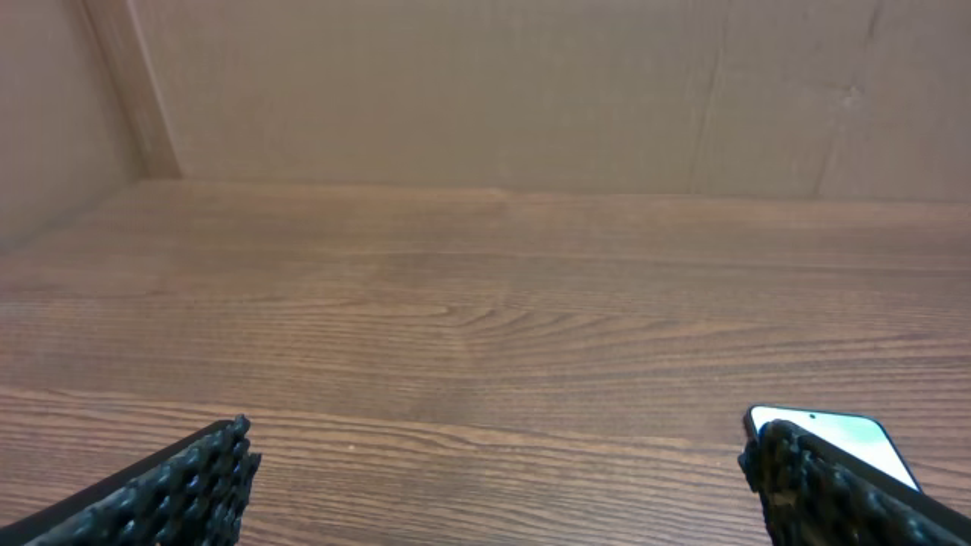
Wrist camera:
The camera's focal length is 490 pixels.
How far in front of the end effector tip, along its axis, is the phone at column 854, row 433?
Answer:
~14.5 centimeters
